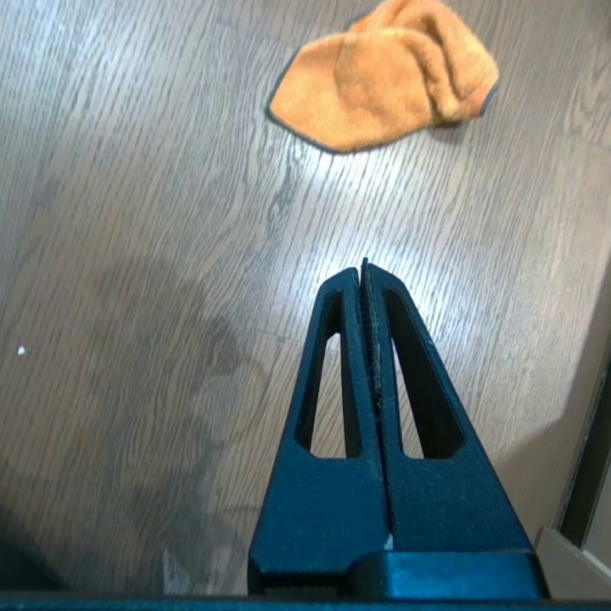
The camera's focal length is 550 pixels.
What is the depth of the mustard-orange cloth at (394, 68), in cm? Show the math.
Actual span: about 22.1 cm
Edges: (269, 105), (481, 43)
Span in pixels = sqrt((481 - 269)^2 + (105 - 43)^2) = 221 px
Depth = focal length * actual span / span in pixels = 550 * 22.1 / 221 = 55.0 cm
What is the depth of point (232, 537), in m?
0.56
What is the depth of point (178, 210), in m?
0.56
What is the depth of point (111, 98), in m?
0.55
